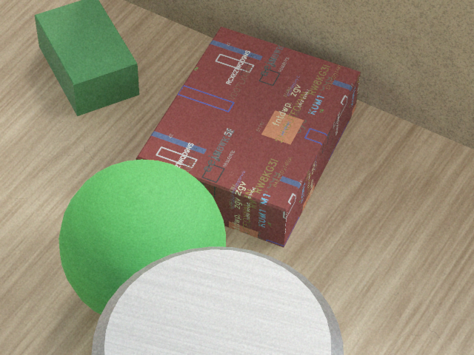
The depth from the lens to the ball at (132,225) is 454 millimetres.
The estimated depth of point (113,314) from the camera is 373 millimetres.
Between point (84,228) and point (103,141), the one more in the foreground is point (84,228).
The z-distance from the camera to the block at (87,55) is 561 millimetres.
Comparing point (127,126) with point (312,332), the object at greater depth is point (127,126).
